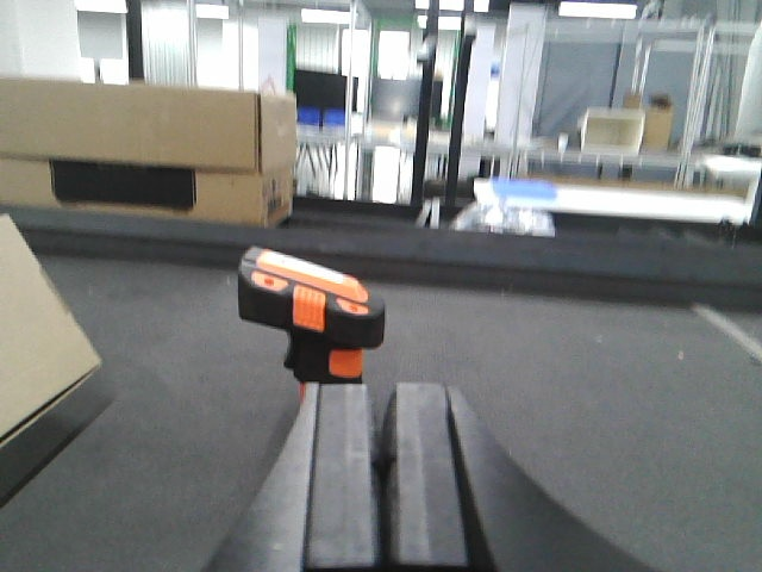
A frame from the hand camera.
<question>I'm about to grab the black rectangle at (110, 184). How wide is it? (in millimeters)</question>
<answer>About 67 mm</answer>
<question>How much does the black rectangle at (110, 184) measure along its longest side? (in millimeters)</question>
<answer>About 240 mm</answer>
